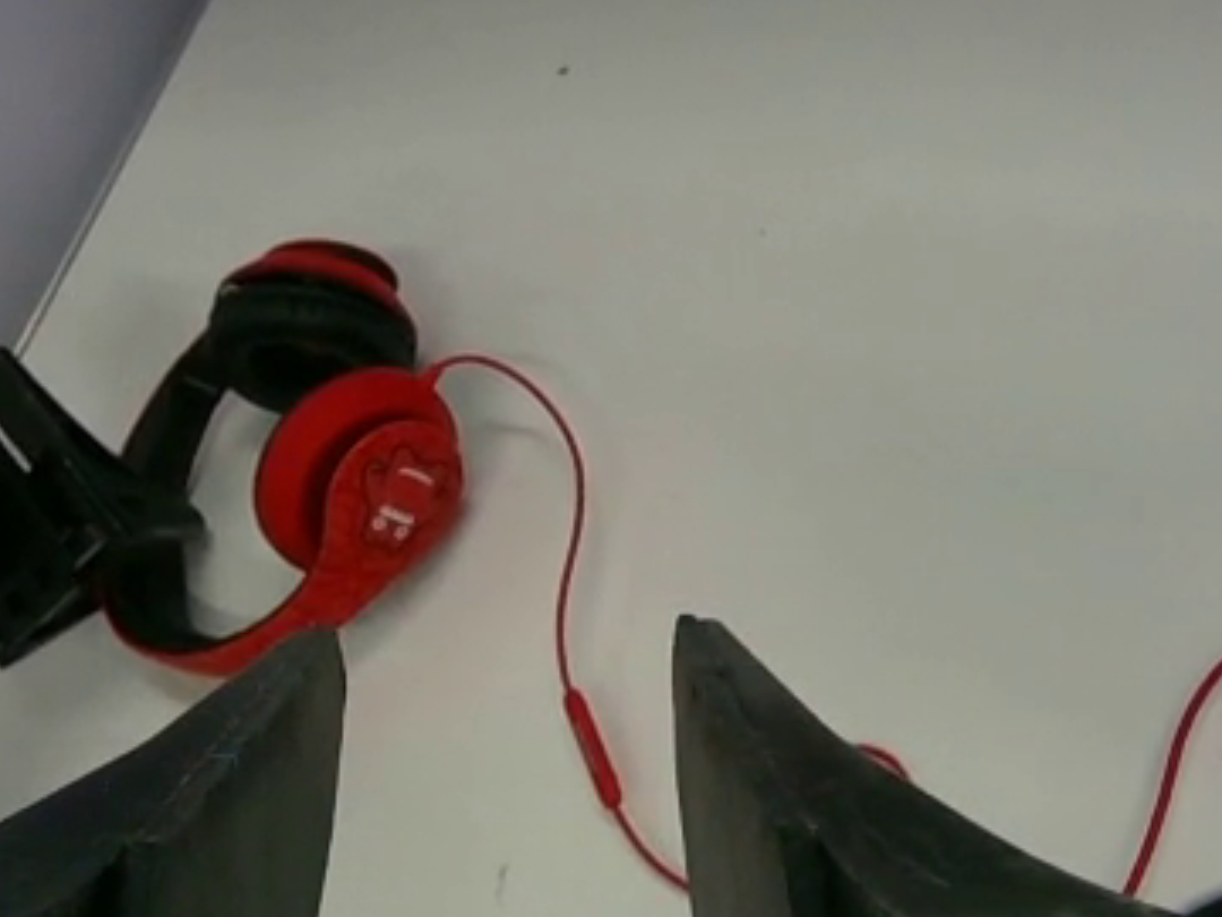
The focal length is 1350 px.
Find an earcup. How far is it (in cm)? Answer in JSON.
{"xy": [347, 409], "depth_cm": 49.1}
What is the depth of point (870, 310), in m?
0.486
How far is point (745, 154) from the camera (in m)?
0.548
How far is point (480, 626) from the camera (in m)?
0.516
